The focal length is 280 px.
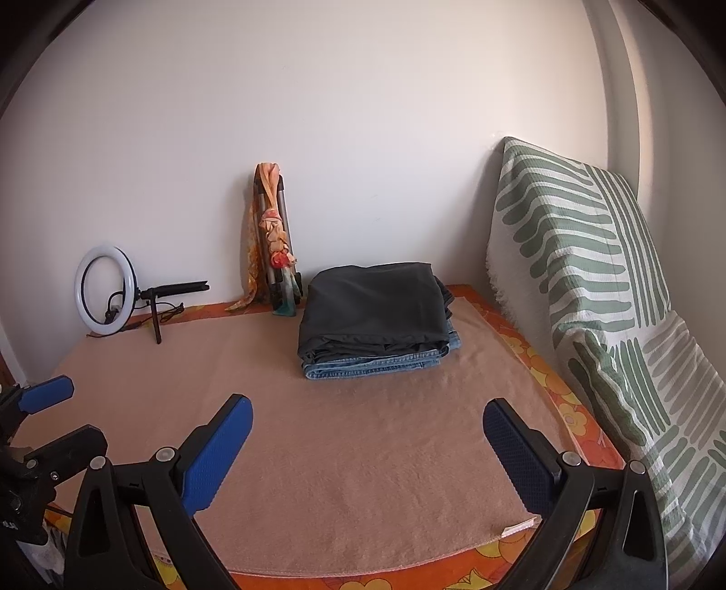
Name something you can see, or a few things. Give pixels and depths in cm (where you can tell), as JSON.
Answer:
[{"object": "green-striped cushion", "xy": [590, 295], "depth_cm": 44.3}, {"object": "ring light", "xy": [105, 290]}, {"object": "orange scarf", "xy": [272, 245], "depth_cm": 52.3}, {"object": "peach blanket", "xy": [363, 454], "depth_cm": 30.4}]

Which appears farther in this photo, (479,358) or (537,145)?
(537,145)

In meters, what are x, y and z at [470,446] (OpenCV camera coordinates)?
(0.131, 0.165, 0.303)

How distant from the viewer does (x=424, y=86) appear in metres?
0.479

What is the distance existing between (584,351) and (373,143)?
23.77 inches

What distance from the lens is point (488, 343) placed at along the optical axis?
492mm

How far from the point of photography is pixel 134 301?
1.872ft

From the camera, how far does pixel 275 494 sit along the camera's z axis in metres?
0.252

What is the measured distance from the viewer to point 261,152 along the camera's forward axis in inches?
20.20

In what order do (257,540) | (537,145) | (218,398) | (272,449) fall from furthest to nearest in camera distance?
(537,145)
(218,398)
(272,449)
(257,540)

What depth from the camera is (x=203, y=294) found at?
2.113 feet

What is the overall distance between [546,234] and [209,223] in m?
0.760

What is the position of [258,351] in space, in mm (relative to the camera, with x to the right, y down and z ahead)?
(-193, 68, 481)

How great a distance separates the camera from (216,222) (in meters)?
0.571

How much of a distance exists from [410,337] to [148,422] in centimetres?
42.8

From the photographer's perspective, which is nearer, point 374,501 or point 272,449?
point 374,501

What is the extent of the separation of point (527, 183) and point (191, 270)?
2.770 ft

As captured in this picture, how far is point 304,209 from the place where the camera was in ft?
1.937
